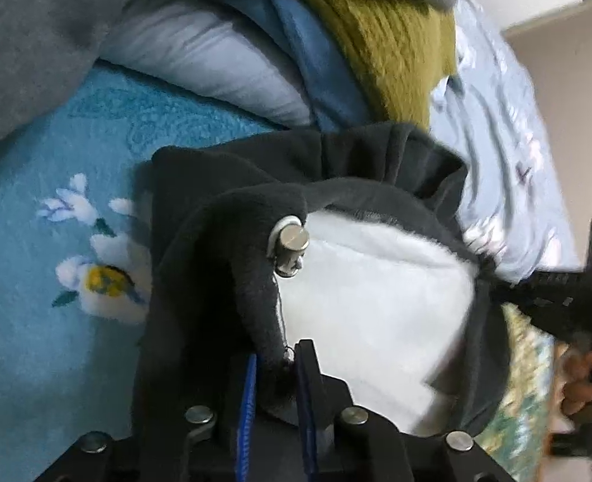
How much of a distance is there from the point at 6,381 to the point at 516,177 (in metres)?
0.666

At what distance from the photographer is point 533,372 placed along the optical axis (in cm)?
60.4

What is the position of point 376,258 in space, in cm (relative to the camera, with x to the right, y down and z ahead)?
(4.8, 1.0, 20.0)

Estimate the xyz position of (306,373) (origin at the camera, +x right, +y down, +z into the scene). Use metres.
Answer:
(0.003, 0.039, 0.097)

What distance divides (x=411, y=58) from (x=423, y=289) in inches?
6.48

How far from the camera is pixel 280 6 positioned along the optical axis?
184 millimetres

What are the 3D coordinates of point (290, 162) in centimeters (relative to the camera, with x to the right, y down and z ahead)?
(-0.3, -4.7, 20.2)

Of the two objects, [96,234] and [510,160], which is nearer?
[96,234]

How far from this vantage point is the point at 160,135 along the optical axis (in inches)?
7.58

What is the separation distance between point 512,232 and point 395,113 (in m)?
0.357

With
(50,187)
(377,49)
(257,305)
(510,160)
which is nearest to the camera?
(257,305)

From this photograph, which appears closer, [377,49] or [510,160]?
[377,49]

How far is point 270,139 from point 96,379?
0.556ft

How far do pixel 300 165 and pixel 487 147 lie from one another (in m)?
0.366

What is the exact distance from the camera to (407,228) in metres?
0.216

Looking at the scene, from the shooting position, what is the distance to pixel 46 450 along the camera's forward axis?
119 millimetres

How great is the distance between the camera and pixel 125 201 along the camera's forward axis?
0.174m

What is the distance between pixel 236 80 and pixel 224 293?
0.138 m

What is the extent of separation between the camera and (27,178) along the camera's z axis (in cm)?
14.1

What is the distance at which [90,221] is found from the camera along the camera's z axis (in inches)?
6.33

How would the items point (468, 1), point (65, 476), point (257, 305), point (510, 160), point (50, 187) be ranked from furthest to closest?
1. point (468, 1)
2. point (510, 160)
3. point (50, 187)
4. point (257, 305)
5. point (65, 476)

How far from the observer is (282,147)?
20.2 centimetres

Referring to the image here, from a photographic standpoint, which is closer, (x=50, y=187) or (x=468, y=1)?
(x=50, y=187)
